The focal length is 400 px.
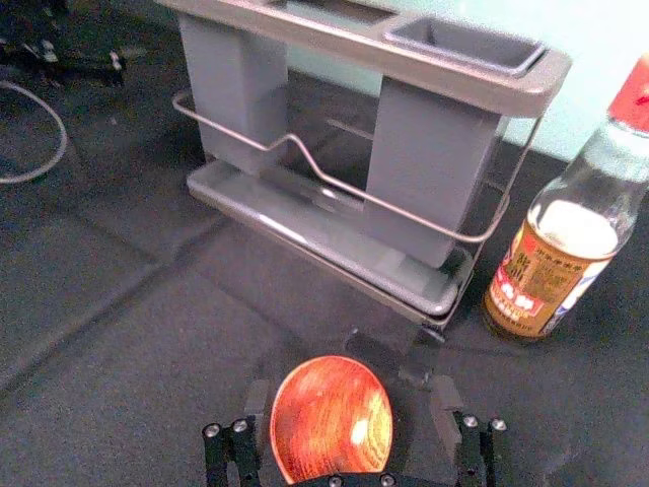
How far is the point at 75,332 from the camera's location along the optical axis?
245 mm

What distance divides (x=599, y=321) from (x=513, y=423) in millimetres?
109

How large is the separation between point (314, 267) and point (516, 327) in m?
0.139

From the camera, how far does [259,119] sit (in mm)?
270

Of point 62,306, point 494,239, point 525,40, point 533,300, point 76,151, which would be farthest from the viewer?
point 76,151

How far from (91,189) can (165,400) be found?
20.2cm

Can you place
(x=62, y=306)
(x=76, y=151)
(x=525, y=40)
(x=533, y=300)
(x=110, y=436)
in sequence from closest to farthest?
(x=525, y=40) → (x=110, y=436) → (x=533, y=300) → (x=62, y=306) → (x=76, y=151)

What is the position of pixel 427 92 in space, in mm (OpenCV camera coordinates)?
(47, -69, 182)

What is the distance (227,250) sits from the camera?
0.972 ft

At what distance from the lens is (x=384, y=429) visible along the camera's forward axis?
7.77 inches

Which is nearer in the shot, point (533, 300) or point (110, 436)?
point (110, 436)

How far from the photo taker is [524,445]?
0.712 feet

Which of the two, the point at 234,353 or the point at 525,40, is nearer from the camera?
the point at 525,40

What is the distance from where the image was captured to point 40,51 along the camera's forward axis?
10.94 inches

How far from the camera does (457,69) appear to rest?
160 millimetres

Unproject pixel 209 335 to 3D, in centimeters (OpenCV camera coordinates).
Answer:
(-7.2, 5.7, 24.9)

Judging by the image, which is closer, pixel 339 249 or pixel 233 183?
pixel 339 249

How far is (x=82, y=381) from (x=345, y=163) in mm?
268

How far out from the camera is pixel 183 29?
0.813 feet

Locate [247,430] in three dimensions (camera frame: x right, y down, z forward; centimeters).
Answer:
(-2.5, 6.1, 13.0)

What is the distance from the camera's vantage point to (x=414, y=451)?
212 millimetres

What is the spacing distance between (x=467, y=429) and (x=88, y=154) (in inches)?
14.83

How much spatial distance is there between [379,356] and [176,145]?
273 millimetres
